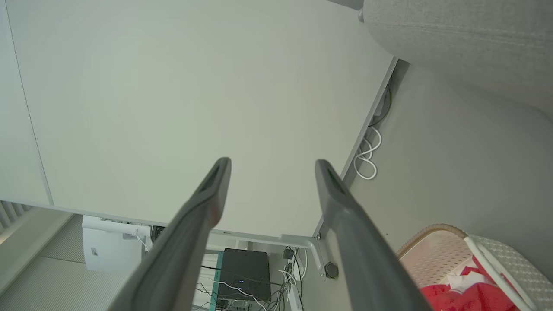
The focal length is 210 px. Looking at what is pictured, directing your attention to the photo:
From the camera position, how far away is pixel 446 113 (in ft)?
1.81

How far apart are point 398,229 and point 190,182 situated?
762mm

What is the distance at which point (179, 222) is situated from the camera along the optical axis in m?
0.07

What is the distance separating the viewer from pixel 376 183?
2.582ft

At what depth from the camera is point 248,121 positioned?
749 mm

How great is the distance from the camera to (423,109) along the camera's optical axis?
629 mm

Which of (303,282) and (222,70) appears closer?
(222,70)

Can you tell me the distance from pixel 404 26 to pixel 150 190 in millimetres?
955

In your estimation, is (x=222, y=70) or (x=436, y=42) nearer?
(x=436, y=42)

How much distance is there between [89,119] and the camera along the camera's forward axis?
2.293 ft

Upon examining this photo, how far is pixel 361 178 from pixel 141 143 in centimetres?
86.6

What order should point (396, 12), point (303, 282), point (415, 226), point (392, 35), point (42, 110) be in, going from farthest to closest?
point (303, 282) > point (42, 110) > point (415, 226) > point (392, 35) > point (396, 12)

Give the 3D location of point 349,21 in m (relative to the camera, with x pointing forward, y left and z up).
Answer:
(0.623, -0.226, 0.399)

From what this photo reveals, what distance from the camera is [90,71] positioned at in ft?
2.06

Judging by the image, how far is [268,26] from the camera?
61.3cm

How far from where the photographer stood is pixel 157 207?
90.8cm

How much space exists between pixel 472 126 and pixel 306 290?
1182mm

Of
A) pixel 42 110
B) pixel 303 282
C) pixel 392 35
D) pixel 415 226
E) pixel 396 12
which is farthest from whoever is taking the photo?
pixel 303 282

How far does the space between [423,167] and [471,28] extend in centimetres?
51.2

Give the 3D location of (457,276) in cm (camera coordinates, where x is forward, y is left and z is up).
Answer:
(42.3, -38.6, -25.6)

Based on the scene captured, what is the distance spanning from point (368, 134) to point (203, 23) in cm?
72.1

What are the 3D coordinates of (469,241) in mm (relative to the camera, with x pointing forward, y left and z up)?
(302, -293, -130)

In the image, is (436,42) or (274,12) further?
(274,12)
